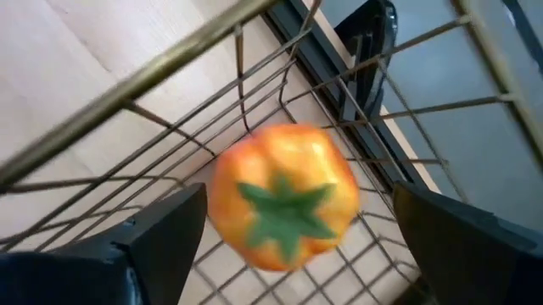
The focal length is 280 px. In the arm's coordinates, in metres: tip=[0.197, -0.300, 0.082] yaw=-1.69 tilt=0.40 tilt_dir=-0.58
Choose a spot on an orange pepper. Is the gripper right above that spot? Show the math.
Orange pepper: at (284, 196)
Where the gripper would land: (295, 198)
Gap right in the image ≈ -0.005 m
Gap up in the image ≈ 0.000 m
Image right, in the arm's axes = (cos(yaw), sin(yaw)) = (cos(-1.69), sin(-1.69)) = (-0.119, -0.993)
Image up, in the arm's axes = (-sin(yaw), cos(yaw)) = (0.993, -0.119)
Move = gap right × image right + gap up × image up = -0.005 × (-0.119, -0.993) + 0.000 × (0.993, -0.119) = (0.001, 0.005) m
Goal = tip + move = (0.197, -0.300) + (0.001, 0.005) = (0.198, -0.295) m
Length of the move = √(0.001² + 0.005²) = 0.005 m
Lined up (within 0.02 m)? 0.005 < 0.02, so yes
